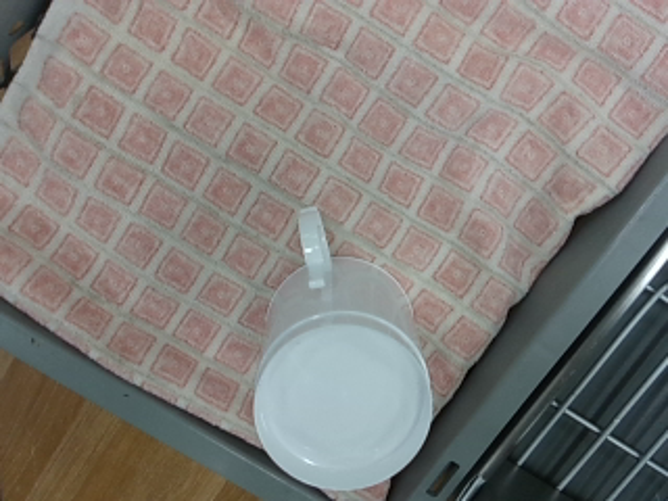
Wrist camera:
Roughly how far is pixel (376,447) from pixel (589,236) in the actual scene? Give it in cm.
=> 13.5cm
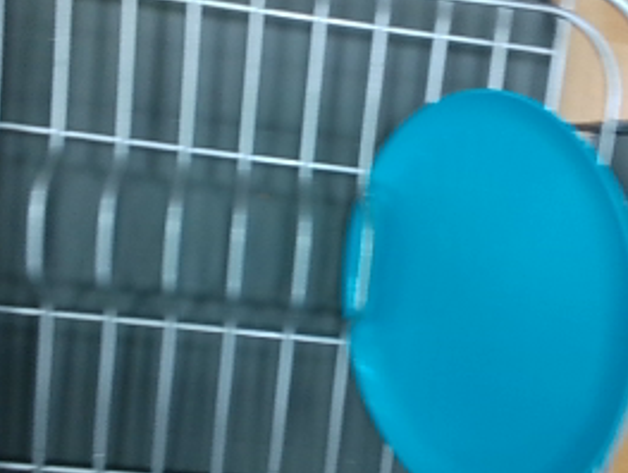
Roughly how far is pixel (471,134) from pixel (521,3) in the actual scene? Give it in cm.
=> 7.0cm
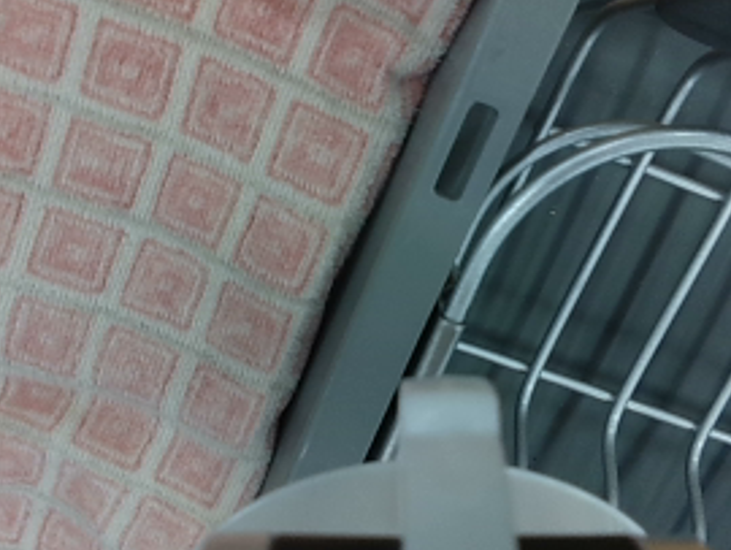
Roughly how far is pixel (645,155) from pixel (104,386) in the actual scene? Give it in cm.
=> 16.1cm
